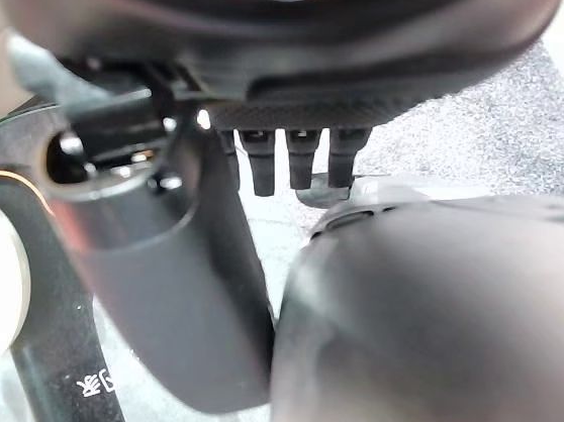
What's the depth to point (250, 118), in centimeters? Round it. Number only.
7
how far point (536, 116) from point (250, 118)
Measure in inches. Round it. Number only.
24
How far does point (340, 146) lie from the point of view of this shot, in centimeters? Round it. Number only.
14
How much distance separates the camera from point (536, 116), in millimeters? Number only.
498
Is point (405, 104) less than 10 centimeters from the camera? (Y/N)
Y
